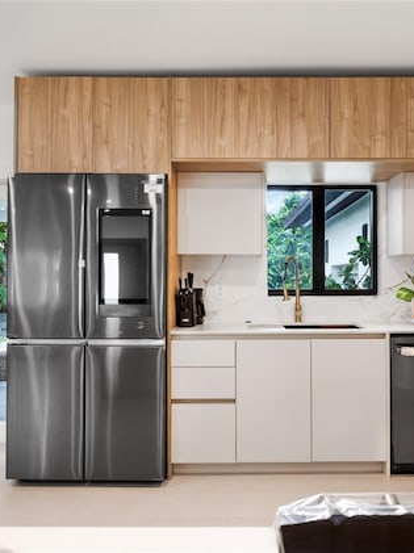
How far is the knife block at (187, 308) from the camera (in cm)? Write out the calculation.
Edges: (185, 288), (186, 327)
Actual size ≈ 25.8 cm
Size in pixels = √((186 - 185)² + (327 - 288)²) = 39 px
Focal length ≈ 540 px
Distance from the camera = focal length · actual size / size in pixels = 540 · 25.8 / 39 = 357.2 cm
